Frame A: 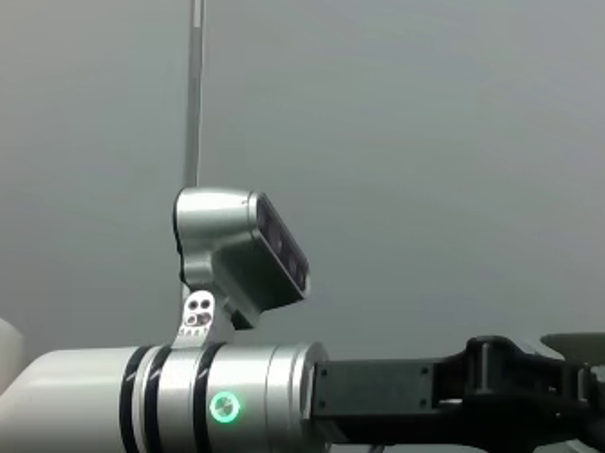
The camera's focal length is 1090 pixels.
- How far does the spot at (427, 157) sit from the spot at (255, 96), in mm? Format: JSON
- {"answer_mm": 126}
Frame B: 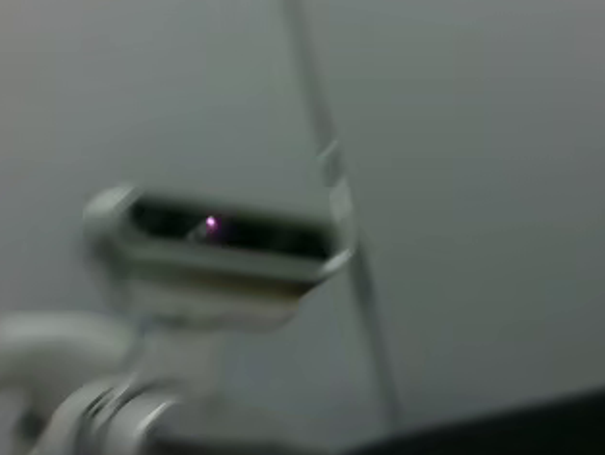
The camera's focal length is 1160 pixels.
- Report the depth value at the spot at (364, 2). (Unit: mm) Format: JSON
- {"answer_mm": 730}
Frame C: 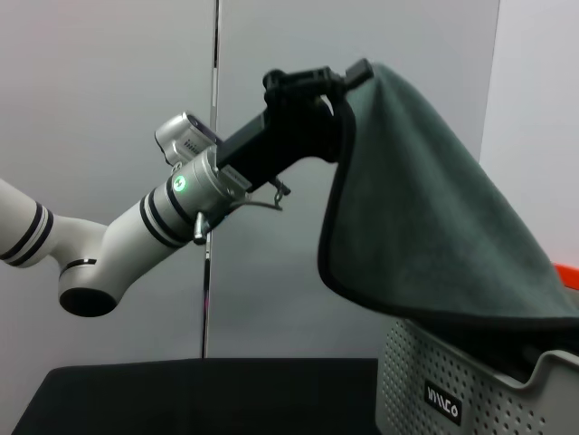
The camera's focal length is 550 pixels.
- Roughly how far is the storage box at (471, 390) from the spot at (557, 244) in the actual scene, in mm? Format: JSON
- {"answer_mm": 311}
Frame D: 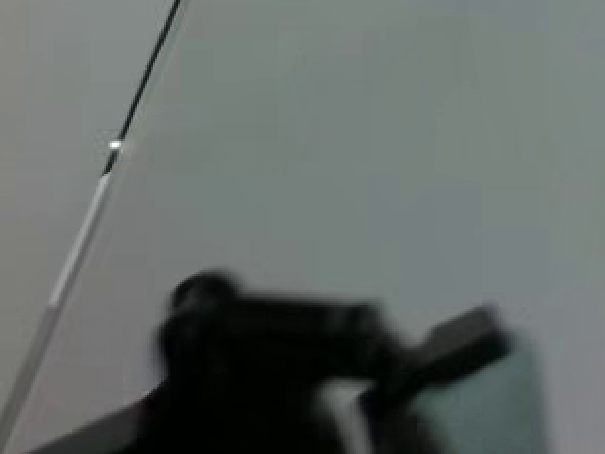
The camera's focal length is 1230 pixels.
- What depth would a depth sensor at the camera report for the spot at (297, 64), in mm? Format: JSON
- {"answer_mm": 718}
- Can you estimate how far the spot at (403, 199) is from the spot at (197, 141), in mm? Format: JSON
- {"answer_mm": 130}
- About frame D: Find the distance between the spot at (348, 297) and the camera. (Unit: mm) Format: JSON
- {"answer_mm": 718}
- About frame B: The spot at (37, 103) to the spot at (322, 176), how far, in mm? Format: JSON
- {"answer_mm": 182}
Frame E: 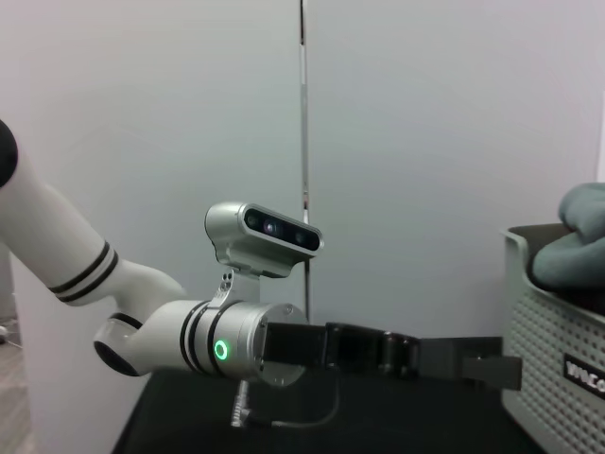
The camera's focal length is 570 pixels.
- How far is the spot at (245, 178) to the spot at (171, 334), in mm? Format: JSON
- {"answer_mm": 318}
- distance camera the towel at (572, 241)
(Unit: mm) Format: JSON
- {"answer_mm": 448}
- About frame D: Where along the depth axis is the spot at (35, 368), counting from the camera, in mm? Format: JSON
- {"answer_mm": 657}
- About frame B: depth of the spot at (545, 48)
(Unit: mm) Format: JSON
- {"answer_mm": 747}
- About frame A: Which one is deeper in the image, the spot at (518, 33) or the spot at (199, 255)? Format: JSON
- {"answer": "spot at (518, 33)"}
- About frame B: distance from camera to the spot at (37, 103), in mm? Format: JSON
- {"answer_mm": 724}
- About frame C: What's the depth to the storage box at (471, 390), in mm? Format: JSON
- {"answer_mm": 440}
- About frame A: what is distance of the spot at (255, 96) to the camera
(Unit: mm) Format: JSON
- {"answer_mm": 734}
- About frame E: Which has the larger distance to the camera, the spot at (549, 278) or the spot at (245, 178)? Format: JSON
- {"answer": "spot at (245, 178)"}
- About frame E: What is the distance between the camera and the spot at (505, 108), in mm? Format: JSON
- {"answer_mm": 733}
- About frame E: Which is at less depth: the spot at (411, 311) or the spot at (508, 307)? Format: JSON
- {"answer": "spot at (508, 307)"}
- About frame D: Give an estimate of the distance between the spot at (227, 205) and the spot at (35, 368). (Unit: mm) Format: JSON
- {"answer_mm": 131}
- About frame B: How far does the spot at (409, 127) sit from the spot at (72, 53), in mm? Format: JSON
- {"answer_mm": 215}
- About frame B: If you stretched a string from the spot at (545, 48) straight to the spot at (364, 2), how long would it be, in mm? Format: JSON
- {"answer_mm": 121}
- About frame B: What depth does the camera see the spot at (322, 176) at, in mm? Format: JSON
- {"answer_mm": 749}
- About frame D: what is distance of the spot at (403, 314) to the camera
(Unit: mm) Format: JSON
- {"answer_mm": 731}
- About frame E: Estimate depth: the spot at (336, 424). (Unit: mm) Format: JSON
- {"answer_mm": 587}
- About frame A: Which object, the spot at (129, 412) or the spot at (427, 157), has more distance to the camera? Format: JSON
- {"answer": "spot at (427, 157)"}
